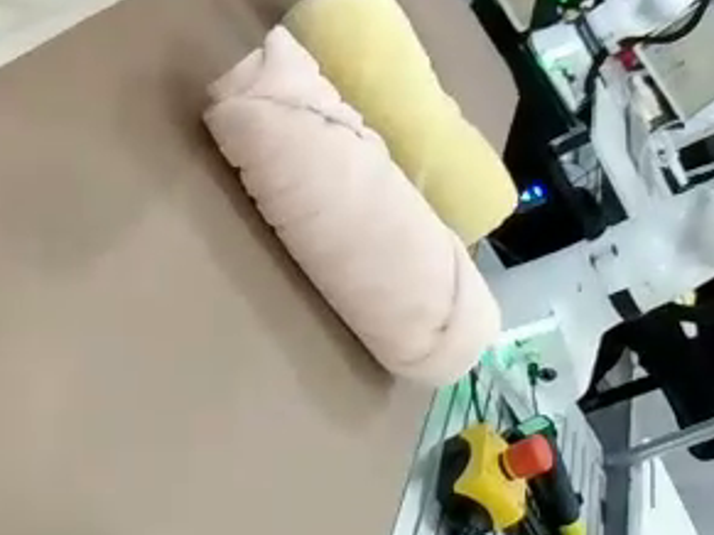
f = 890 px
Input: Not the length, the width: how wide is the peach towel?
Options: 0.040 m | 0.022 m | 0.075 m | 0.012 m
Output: 0.075 m
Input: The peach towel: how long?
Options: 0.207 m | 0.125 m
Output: 0.207 m
